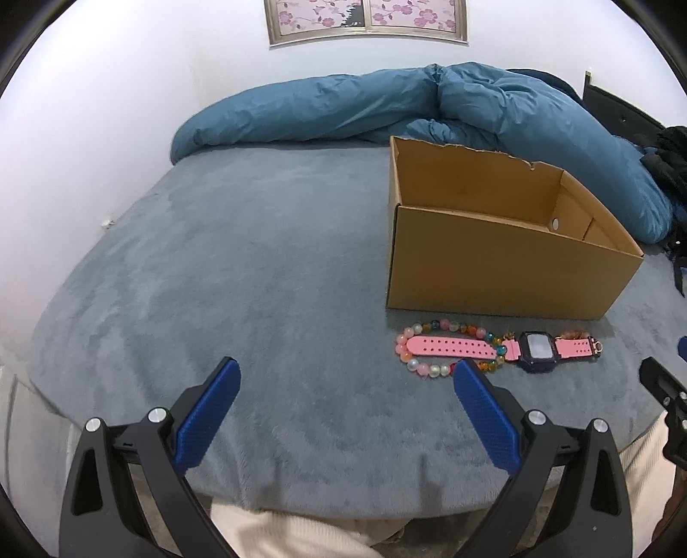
1. Is pixel (205,486) nearer than 4 inches to the camera or not?
Options: Yes | No
No
2. Please estimate how far pixel (321,348) lies from the grey-covered bed at (257,279).
Options: 4.7 inches | 6.7 inches
4.7 inches
3. distance camera the grey-covered bed at (257,279)
Options: 11.4 inches | 24.5 inches | 7.8 inches | 16.7 inches
11.4 inches
4. Please tell me the depth of pixel (150,266) as seen from the camera.
Options: 12.4 inches | 25.3 inches
12.4 inches
